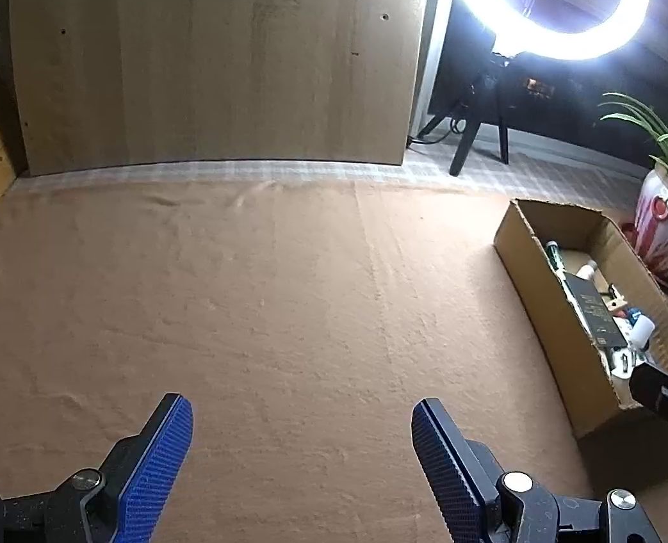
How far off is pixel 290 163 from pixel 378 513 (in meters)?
0.426

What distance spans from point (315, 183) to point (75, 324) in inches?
12.34

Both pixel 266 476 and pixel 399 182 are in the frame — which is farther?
pixel 399 182

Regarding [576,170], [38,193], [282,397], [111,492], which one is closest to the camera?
[111,492]

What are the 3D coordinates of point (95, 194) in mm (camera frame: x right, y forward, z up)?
(-296, 423, 102)

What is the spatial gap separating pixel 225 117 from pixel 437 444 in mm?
478

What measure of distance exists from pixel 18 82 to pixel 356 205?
498 mm

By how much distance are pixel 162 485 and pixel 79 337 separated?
27.0 centimetres

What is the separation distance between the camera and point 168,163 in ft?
1.595

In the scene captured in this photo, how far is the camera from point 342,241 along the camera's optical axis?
40.8 centimetres

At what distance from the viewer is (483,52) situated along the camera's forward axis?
0.484m

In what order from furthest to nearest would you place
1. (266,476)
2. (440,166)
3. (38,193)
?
(440,166) > (38,193) > (266,476)

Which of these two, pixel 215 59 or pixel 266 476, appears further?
pixel 215 59

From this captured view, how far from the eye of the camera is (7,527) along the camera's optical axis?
0.152 feet

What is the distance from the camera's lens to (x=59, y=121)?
0.415 meters

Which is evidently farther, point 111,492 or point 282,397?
point 282,397

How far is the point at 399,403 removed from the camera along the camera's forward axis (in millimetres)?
288

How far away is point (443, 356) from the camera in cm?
32.3

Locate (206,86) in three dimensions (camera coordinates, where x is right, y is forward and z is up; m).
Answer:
(-0.155, 0.440, 0.236)

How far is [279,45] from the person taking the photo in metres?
0.425

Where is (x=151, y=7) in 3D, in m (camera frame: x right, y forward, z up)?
(-0.212, 0.363, 0.328)

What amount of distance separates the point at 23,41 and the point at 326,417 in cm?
58.6

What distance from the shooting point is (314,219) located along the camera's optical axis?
42.7 cm
